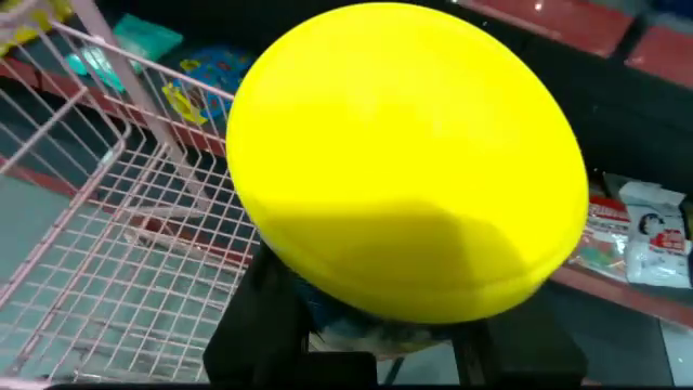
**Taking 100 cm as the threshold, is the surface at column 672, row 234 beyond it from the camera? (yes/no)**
No.

